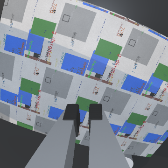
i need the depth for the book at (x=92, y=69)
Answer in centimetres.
about 13.0 centimetres
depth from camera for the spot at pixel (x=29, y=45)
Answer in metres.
about 0.124 metres
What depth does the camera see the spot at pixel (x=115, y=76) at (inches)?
about 5.2 inches
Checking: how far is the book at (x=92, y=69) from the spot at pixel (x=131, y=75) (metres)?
about 0.035 metres
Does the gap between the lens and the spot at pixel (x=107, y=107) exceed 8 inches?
no
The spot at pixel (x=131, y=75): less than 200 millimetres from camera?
yes
